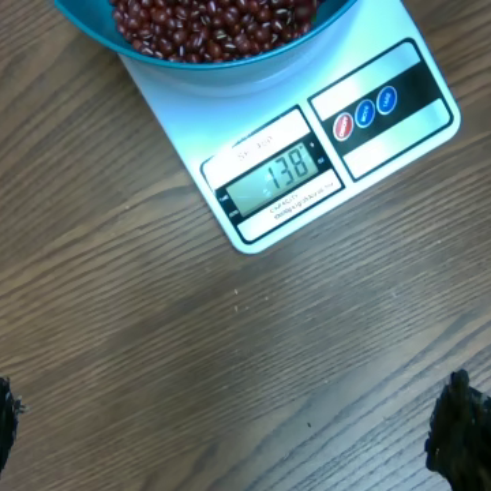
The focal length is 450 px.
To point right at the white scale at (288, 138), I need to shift 33 millimetres to the right and 16 millimetres up.
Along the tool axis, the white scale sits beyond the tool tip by 187 millimetres.
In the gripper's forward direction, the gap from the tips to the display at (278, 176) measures 180 millimetres.
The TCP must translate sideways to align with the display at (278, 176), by 28 millimetres to the right.
